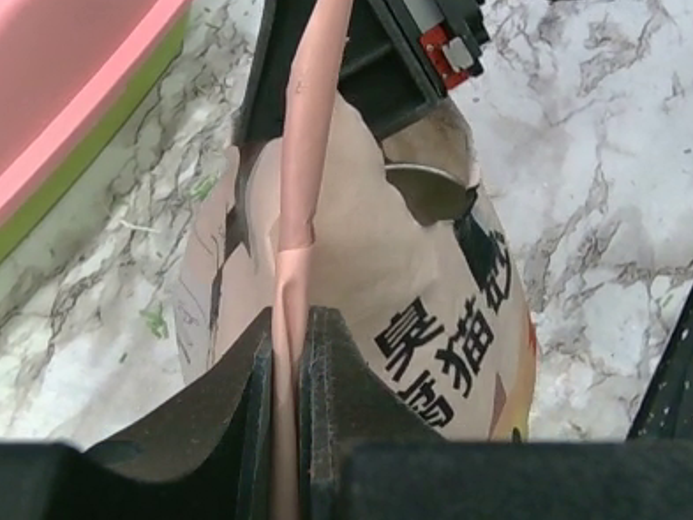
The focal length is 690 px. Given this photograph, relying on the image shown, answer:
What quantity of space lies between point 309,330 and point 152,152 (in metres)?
0.332

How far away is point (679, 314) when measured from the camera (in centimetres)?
41.3

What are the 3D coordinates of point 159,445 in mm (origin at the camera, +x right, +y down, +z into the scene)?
(-21, 20, 76)

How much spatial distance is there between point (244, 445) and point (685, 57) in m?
0.499

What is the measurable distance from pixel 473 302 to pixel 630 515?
189 millimetres

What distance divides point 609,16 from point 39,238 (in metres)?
0.410

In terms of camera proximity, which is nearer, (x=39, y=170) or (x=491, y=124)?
(x=39, y=170)

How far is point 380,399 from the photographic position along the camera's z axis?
0.094 meters

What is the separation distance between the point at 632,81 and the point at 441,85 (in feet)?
1.023

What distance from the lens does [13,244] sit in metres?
0.388

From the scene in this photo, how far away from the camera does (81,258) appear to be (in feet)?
1.315

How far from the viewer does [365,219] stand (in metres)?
0.169

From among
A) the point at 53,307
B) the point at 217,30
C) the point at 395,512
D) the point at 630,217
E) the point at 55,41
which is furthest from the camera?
the point at 217,30

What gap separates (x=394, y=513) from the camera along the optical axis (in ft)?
0.105

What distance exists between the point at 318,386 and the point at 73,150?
1.074 ft

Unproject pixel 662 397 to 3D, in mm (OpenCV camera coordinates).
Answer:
(178, 77, 395)

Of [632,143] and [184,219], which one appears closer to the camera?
[184,219]

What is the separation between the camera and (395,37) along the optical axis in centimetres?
20.7

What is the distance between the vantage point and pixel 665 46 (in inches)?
18.93

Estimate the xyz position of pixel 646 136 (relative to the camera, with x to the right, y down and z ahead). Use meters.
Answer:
(0.197, -0.081, 0.454)

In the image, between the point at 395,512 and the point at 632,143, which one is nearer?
the point at 395,512

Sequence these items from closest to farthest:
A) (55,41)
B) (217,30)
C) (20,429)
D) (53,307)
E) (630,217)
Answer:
(55,41), (20,429), (53,307), (630,217), (217,30)

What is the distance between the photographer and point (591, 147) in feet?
1.472
